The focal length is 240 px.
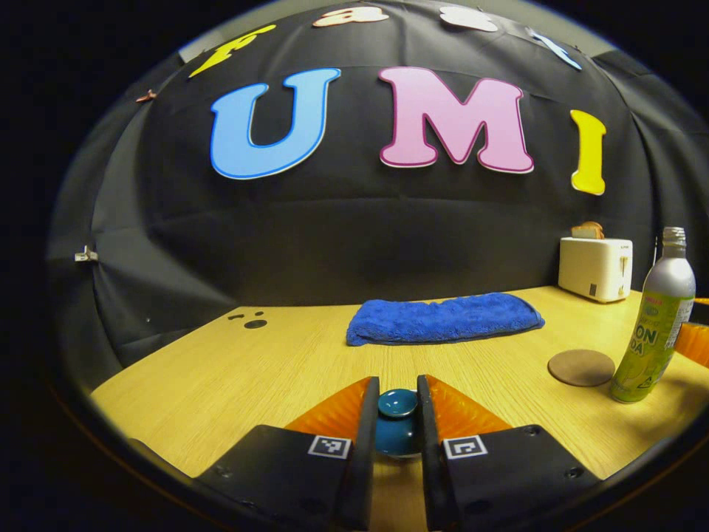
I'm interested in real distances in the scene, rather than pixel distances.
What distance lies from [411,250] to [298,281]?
276 mm

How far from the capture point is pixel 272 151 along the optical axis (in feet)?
1.42

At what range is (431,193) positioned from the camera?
1.469 feet

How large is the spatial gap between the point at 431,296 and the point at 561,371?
1.229ft

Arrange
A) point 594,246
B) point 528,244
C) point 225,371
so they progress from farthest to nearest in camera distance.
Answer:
point 528,244, point 594,246, point 225,371

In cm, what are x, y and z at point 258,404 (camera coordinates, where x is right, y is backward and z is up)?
(-11.3, -19.6, -16.5)

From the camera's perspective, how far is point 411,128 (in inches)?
15.89

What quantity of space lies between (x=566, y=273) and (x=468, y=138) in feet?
1.54

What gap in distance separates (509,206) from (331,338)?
1.625 ft

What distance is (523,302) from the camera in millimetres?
332

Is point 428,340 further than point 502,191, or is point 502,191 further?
point 502,191

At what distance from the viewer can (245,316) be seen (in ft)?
1.78

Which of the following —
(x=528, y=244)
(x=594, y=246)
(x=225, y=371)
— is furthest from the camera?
(x=528, y=244)

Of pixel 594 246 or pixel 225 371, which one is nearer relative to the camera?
pixel 225 371

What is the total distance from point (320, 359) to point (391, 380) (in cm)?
11.5

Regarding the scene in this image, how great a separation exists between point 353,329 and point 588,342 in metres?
0.37

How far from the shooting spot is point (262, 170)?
0.45 metres

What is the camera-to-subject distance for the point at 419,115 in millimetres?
391

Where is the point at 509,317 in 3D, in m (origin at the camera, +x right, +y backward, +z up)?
(0.240, -0.300, -0.094)

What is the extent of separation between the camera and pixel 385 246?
0.49 metres

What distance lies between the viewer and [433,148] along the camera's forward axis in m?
0.41

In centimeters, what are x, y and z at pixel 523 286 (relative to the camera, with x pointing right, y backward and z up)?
(43.6, -49.3, -6.1)
